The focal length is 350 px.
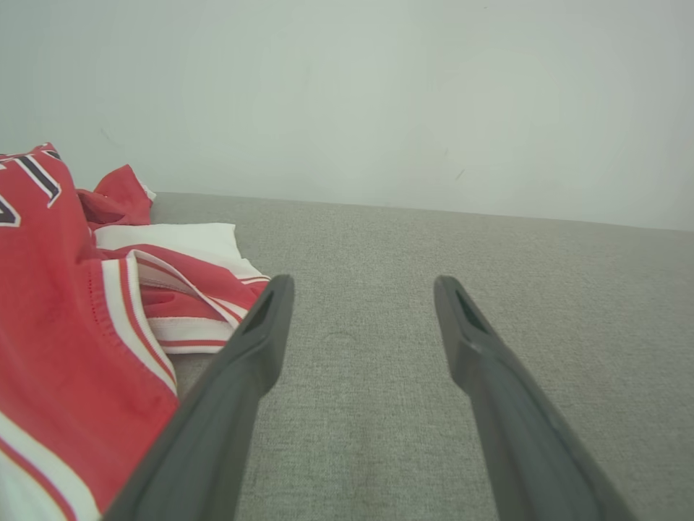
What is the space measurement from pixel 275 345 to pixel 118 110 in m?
0.631

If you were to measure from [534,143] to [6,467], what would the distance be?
0.707 metres

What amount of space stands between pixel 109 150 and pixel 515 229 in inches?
24.88

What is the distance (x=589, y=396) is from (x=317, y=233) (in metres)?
0.258

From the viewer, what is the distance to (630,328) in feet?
0.867

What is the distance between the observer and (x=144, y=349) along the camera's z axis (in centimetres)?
16.6

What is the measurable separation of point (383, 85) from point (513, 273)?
37.0 centimetres

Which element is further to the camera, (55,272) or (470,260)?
(470,260)

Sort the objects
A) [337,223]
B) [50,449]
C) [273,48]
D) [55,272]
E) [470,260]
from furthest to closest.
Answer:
[273,48] → [337,223] → [470,260] → [55,272] → [50,449]

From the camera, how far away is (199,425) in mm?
61

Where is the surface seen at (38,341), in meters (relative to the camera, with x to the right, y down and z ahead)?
(-0.142, 0.037, 0.155)

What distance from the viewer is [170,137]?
57.1 centimetres

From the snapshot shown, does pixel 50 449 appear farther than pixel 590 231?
No

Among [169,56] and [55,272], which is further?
[169,56]

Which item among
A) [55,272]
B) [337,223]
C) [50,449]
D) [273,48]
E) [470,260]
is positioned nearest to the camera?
[50,449]

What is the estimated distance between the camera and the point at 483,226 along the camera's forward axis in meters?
0.411

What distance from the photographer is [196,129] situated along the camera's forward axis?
1.861 ft

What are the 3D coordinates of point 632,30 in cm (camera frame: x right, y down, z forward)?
(42.8, -34.6, 50.6)

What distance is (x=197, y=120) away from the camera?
56.0 centimetres

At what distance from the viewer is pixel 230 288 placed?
23.2 centimetres

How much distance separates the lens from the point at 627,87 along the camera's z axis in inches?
21.50

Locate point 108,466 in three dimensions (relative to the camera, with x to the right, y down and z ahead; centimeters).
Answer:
(-10.1, 8.7, 14.1)
